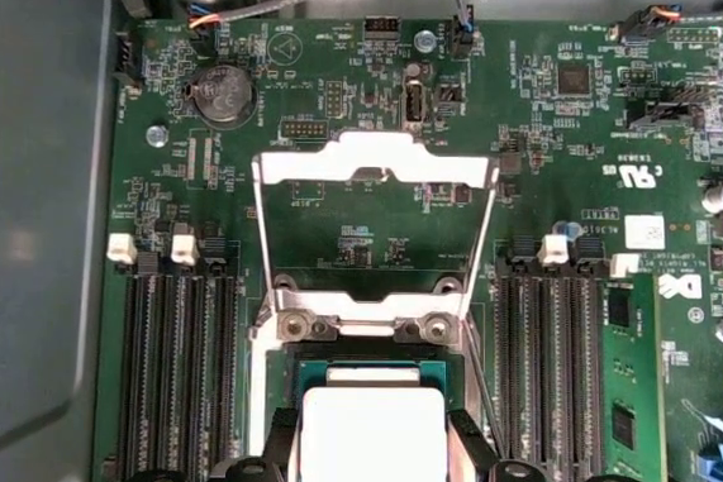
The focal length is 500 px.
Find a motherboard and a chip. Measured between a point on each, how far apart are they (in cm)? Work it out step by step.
Motherboard: at (605, 309), depth ≈ 16.0 cm
Chip: at (571, 74), depth ≈ 17.5 cm
Gap in the image plane ≈ 8.0 cm
Depth gap = 17.5 - 16.0 = 1.5 cm
Distance = √(gap in the image plane² + depth gap²) = √(8.0² + 1.5²) = 8.1 cm
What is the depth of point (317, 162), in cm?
12.5
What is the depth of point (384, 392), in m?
0.145
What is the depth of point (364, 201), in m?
0.173
